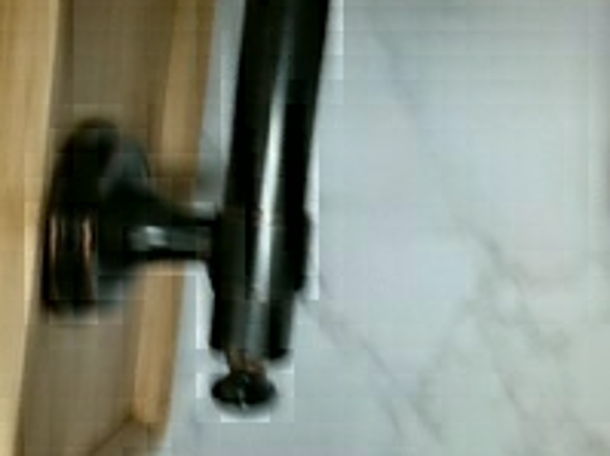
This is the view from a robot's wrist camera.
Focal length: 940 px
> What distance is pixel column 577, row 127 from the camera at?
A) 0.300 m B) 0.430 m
A)
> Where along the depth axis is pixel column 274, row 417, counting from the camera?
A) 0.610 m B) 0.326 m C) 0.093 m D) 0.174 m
B)
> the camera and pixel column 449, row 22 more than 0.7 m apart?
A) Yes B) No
B)
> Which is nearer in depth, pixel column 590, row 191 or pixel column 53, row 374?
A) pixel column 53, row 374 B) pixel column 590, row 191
A)
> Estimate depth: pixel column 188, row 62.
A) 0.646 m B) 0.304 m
B)
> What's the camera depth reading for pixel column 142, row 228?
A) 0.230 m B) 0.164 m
A)
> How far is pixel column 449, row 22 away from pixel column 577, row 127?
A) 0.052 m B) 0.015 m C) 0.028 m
A)
